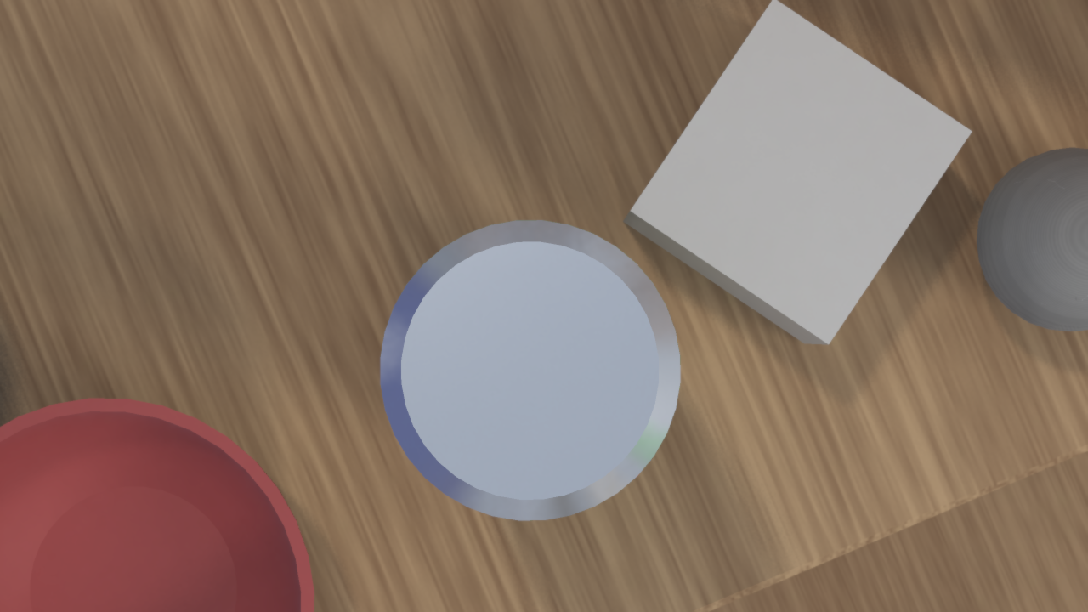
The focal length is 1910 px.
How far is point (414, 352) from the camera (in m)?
0.332
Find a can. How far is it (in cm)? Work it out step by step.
Pixel: (529, 370)
Edge pixels: (380, 370), (679, 370)
Apparent span = 679 - 380 = 299 px
Physical span ≈ 5.2 cm
Depth = focal length · physical span / apparent span = 1910 · 5.2 / 299 = 33.2 cm
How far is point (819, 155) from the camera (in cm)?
42.7
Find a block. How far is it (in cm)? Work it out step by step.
Pixel: (797, 176)
Edge pixels: (698, 109), (896, 242)
Apparent span = √((896 - 698)² + (242 - 109)²) = 239 px
Physical span ≈ 5.3 cm
Depth = focal length · physical span / apparent span = 1910 · 5.3 / 239 = 42.4 cm
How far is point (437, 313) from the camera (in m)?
0.332
